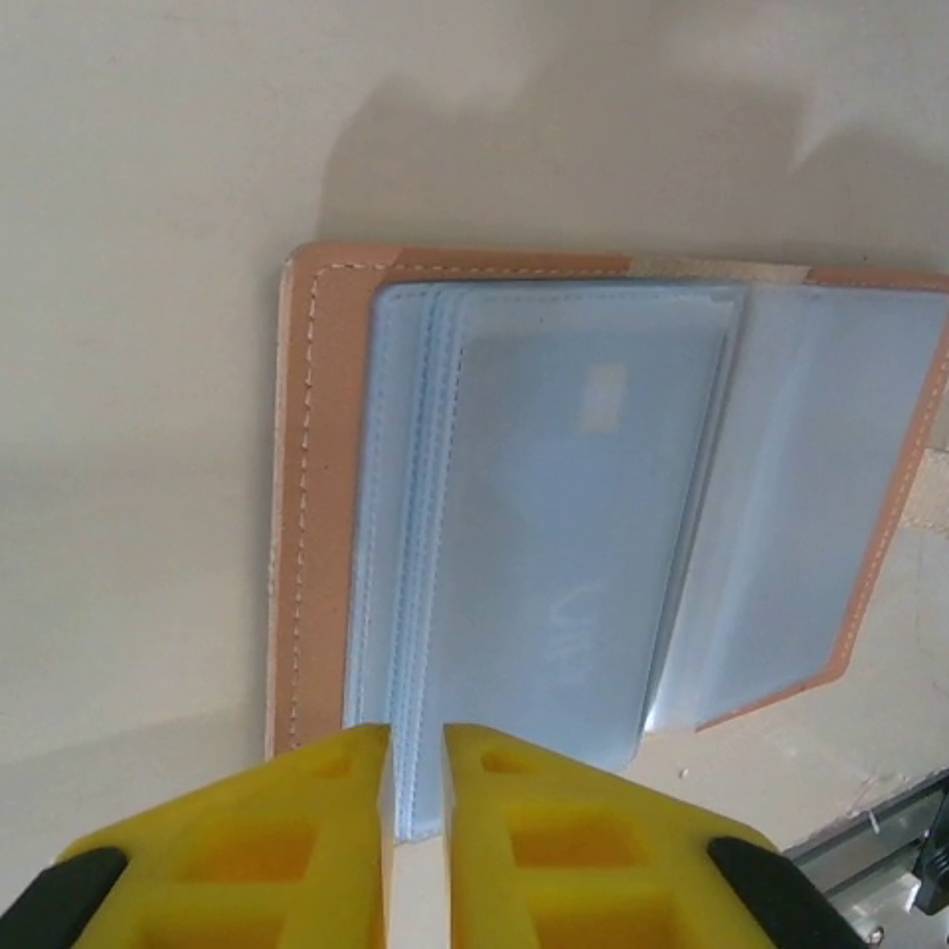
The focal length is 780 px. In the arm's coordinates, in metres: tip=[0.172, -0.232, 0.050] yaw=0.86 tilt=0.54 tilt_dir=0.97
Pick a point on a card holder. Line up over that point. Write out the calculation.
Card holder: at (562, 495)
Going straight down, the gripper lands at: (319, 645)
Offset right in the picture ≈ 0.041 m
Offset up in the picture ≈ 0.017 m
Picture right, in the arm's axes = (cos(yaw), sin(yaw)) = (cos(0.86), sin(0.86)) = (0.652, 0.758)
Picture up, in the arm's axes = (-sin(yaw), cos(yaw)) = (-0.758, 0.652)
Move = offset right × picture right + offset up × picture up = 0.041 × (0.652, 0.758) + 0.017 × (-0.758, 0.652) = (0.014, 0.042) m
Target = tip + move = (0.172, -0.232) + (0.014, 0.042) = (0.186, -0.190) m
Distance to move = √(0.014² + 0.042²) = 0.044 m
Lined up already (within 0.02 m)? 0.044 ≥ 0.02, so no
